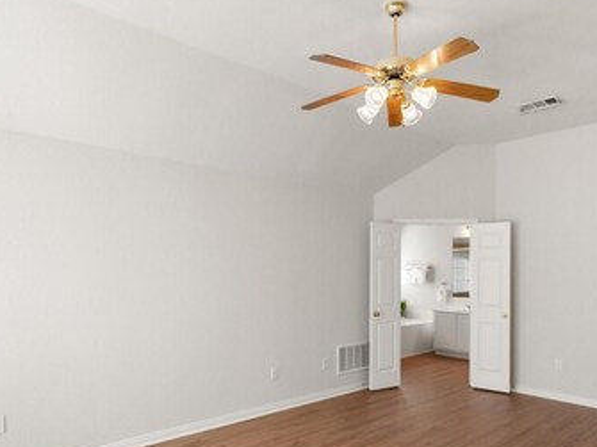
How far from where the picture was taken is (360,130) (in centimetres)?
526

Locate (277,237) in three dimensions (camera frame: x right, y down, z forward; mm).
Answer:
(-230, 189, 5297)

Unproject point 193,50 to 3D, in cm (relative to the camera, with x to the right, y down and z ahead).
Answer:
(-76, -123, 366)

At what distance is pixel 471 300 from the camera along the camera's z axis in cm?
588

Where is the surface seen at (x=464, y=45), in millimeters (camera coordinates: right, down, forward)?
(806, -843, 2375)

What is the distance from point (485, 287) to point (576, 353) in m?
1.26

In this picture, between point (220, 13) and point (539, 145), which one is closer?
point (220, 13)

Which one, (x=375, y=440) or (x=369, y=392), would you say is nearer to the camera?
(x=375, y=440)

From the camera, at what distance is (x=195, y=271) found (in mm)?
4590

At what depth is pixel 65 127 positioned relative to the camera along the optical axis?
3.82m

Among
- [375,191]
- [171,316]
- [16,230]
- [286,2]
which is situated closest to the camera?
[286,2]

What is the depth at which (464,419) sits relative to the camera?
181 inches

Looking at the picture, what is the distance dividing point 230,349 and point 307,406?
4.01 feet

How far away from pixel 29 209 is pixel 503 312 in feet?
16.8

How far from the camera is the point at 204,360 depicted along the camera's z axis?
179 inches

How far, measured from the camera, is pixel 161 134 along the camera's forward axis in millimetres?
4221

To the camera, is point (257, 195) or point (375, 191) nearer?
point (257, 195)

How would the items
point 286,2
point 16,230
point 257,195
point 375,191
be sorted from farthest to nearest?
1. point 375,191
2. point 257,195
3. point 16,230
4. point 286,2

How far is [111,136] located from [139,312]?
1.50m

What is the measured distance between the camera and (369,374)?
19.2ft

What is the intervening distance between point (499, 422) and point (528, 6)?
12.1ft

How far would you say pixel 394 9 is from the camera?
299 centimetres

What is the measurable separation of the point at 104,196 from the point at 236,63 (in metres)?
1.54
